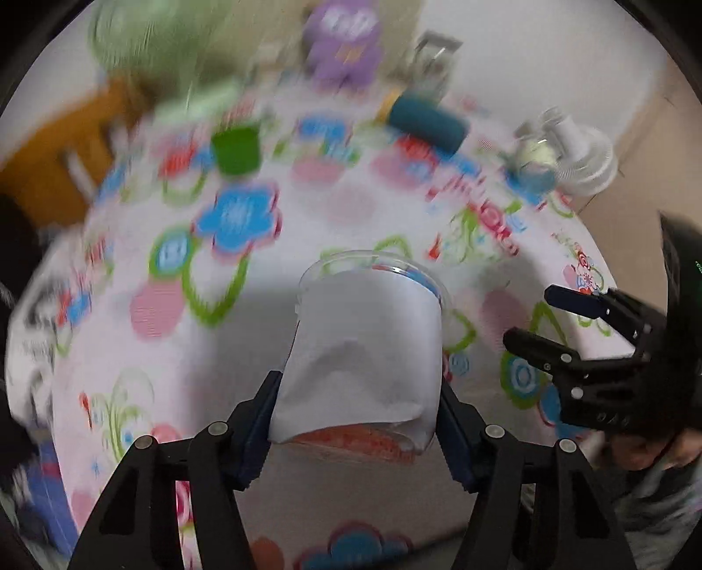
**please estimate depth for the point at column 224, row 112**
Approximately 0.294 meters.

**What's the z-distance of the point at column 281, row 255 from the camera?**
Approximately 0.203 meters.

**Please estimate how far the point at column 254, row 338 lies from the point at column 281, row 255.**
Approximately 0.069 meters.

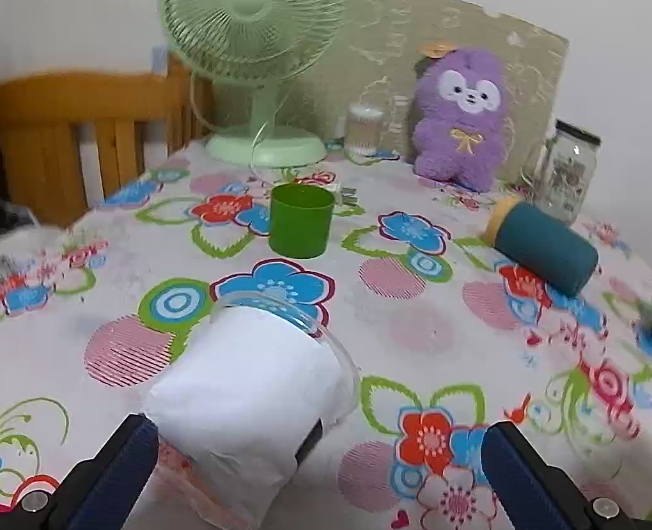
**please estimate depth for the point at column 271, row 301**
Approximately 0.251 meters.

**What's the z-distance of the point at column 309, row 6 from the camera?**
Approximately 0.364 meters.

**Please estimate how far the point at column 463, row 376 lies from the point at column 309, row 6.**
Approximately 0.392 meters.

